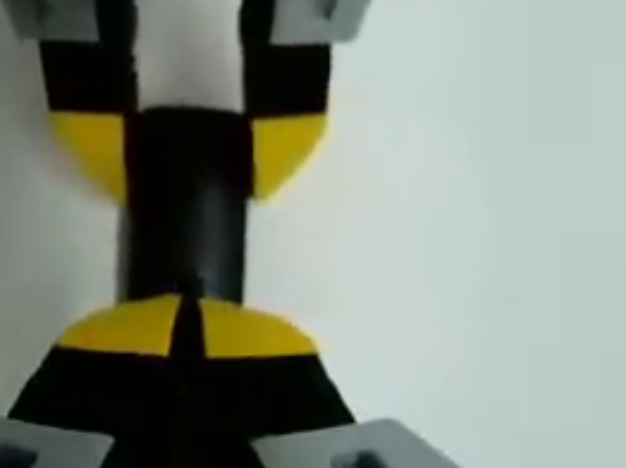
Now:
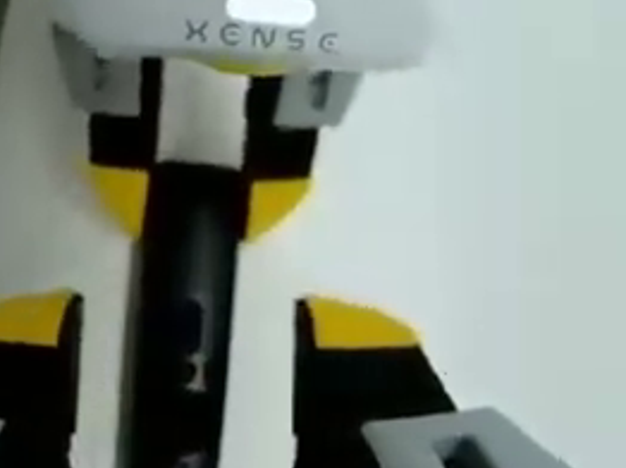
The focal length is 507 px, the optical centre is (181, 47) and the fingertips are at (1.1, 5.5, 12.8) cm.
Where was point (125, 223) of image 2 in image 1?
[109, 187]
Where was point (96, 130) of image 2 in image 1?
[49, 63]
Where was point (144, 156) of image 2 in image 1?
[121, 100]
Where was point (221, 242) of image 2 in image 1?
[225, 205]
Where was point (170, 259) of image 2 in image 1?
[165, 232]
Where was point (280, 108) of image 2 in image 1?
[278, 20]
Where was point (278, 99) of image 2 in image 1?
[274, 7]
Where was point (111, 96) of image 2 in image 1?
[62, 18]
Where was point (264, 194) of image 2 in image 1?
[269, 137]
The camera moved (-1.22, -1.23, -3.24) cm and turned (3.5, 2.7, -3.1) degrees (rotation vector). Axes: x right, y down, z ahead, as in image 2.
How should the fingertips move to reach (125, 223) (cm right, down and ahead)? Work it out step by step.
Same point in image 1: (109, 187)
Lens distortion: small
Corrected for the turn = (109, 187) rotated by (-3.5, -2.7, 3.1) degrees = (74, 217)
Disparity in x = 74 - 125 = -51 px
Pixels from centre = 74 - 181 = -107 px
Depth = (focal length * move right - pixels from centre * move ahead) / disparity = (507 * (-1.22) - (-107) * (-3.24)) / (-51) = (-618.54 - 346.68) / (-51) = -965.22 / (-51) = 18.9 cm
Right of the camera: about -2.2 cm
Down from the camera: about 6.9 cm
Offset = (right, down, depth) - fingertips = (-2.2, 6.9, 18.9) - (1.1, 5.5, 12.8) = (-3.3, 1.4, 6.1) cm
Would the fingertips close on that exact spot? no
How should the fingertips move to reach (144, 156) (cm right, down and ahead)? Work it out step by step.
Same point in image 1: (121, 100)
Lens distortion: small
Corrected for the turn = (121, 100) rotated by (-3.5, -2.7, 3.1) degrees = (92, 128)
Disparity in x = 92 - 144 = -52 px
Pixels from centre = 92 - 181 = -89 px
Depth = (focal length * move right - pixels from centre * move ahead) / disparity = (507 * (-1.22) - (-89) * (-3.24)) / (-52) = (-618.54 - 288.36) / (-52) = -906.9 / (-52) = 17.4 cm
Right of the camera = (x - centre x) * depth / focal length = (144 - 181) * 17.4 / 507 = -1.3 cm
Down from the camera = (y - centre y) * depth / focal length = (156 - 47) * 17.4 / 507 = 3.7 cm
Offset = (right, down, depth) - fingertips = (-1.3, 3.7, 17.4) - (1.1, 5.5, 12.8) = (-2.4, -1.8, 4.6) cm
Would the fingertips close on that exact spot? no
